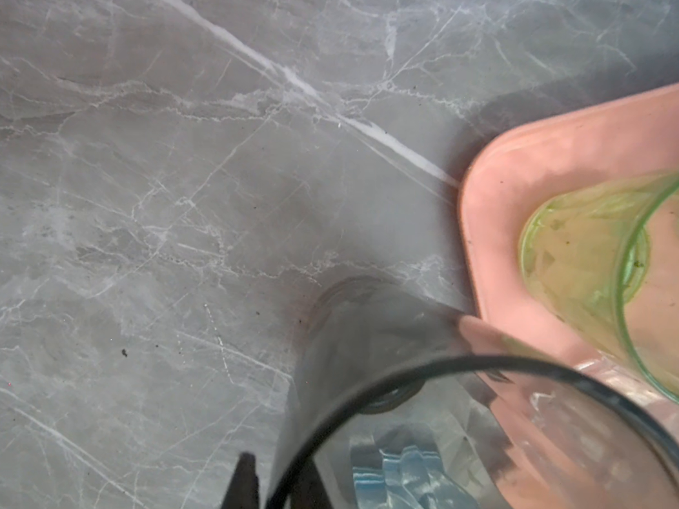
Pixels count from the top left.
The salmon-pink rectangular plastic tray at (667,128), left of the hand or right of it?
right
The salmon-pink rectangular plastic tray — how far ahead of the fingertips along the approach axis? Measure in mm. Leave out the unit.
132
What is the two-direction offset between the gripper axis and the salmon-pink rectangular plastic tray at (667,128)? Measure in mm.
right by 176 / up by 39
